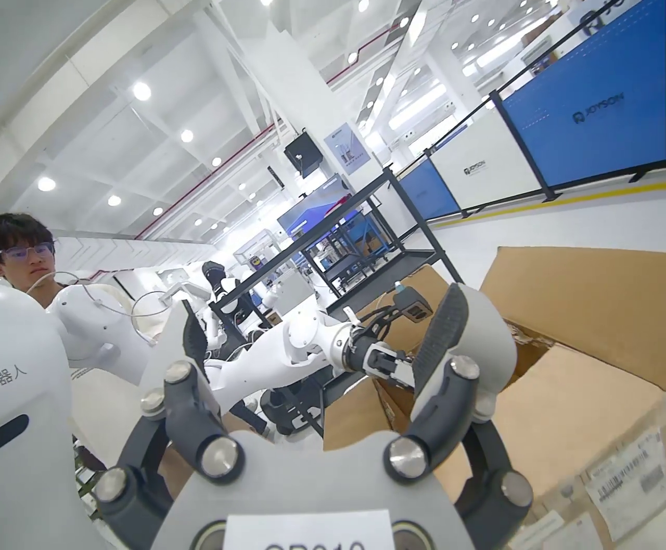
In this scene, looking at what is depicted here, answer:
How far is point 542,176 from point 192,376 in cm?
313.5

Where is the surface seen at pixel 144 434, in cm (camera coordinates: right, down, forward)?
(-5.3, 4.7, 7.1)

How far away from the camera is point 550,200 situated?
7.261 feet

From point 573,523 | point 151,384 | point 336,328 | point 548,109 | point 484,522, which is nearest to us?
point 484,522

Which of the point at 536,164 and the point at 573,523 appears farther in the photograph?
the point at 536,164

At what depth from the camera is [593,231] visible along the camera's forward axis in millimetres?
1472

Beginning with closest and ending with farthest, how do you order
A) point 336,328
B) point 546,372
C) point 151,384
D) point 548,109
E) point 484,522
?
point 484,522 → point 151,384 → point 546,372 → point 336,328 → point 548,109

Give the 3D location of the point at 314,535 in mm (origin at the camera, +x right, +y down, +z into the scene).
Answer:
(-2, 52, 48)

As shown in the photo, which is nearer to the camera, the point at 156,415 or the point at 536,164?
the point at 156,415

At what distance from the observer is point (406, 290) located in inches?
14.55

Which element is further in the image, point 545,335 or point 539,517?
point 545,335

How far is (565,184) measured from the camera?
2076 mm

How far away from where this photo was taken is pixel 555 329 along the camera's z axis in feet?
0.938

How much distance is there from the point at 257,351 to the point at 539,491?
0.419m

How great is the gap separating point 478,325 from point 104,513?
0.115m

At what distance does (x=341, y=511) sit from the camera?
0.166 ft

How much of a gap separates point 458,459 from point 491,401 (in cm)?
25.6

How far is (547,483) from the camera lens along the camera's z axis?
182 millimetres

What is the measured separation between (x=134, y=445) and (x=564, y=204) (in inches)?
112.68

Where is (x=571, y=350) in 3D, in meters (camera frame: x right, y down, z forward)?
(0.273, 0.085, 0.258)

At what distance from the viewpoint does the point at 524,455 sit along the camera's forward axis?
0.214 metres

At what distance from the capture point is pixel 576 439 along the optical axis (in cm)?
19.3

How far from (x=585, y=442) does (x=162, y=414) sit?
1.002 feet
